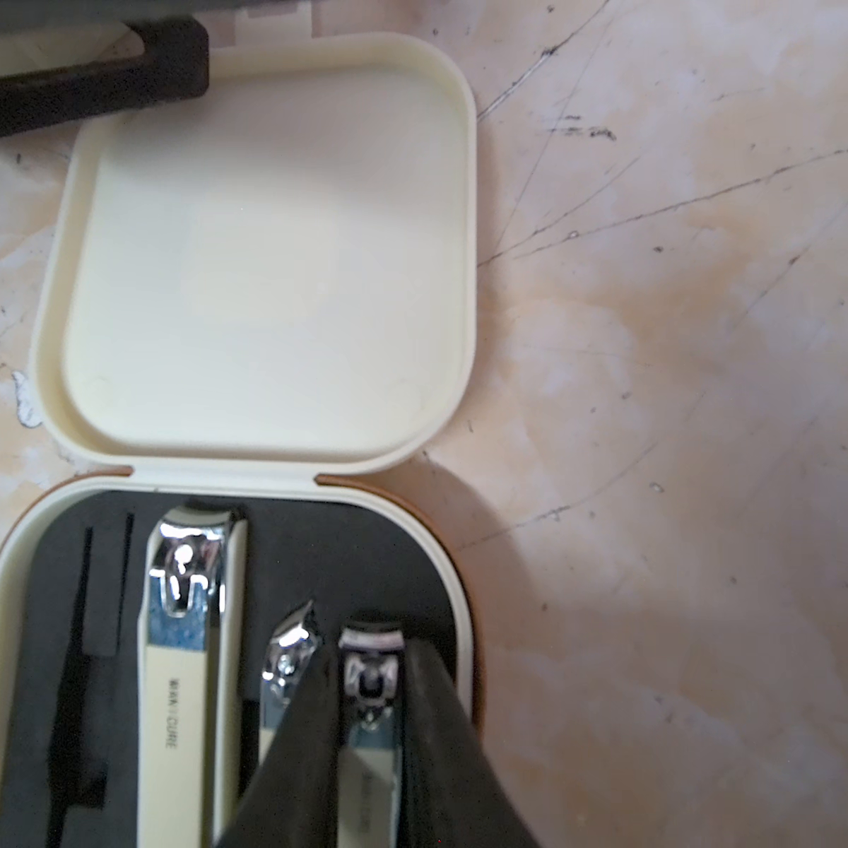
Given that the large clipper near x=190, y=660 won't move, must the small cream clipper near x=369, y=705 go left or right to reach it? left
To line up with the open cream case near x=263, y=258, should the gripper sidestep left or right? left
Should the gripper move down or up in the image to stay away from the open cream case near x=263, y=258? down
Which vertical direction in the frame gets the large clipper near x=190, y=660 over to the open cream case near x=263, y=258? up
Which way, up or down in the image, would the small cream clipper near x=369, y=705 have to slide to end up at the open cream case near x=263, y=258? up
